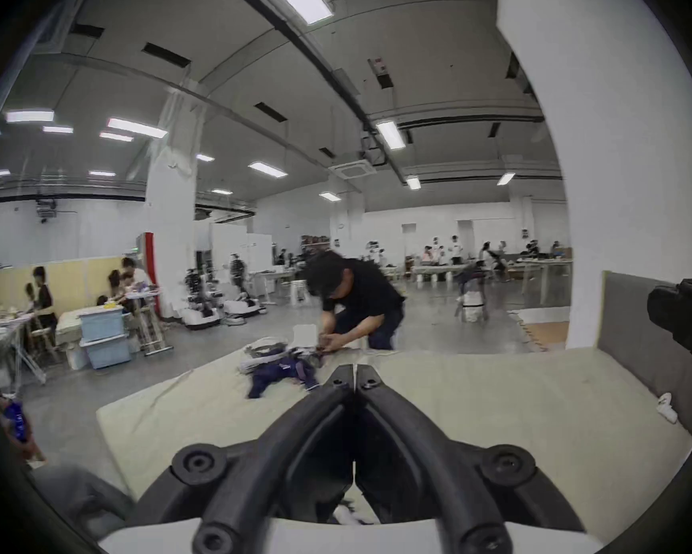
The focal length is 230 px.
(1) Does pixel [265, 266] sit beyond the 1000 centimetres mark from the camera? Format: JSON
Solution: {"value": false}
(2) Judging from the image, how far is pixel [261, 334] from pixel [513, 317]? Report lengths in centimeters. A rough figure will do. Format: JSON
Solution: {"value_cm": 359}
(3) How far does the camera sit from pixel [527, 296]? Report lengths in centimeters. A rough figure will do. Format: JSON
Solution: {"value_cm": 371}
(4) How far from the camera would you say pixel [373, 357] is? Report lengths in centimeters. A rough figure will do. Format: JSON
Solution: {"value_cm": 105}
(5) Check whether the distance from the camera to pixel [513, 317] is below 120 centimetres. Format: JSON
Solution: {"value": false}
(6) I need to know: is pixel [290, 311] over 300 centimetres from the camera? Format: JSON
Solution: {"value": true}
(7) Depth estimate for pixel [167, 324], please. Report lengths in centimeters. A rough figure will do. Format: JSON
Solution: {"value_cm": 336}
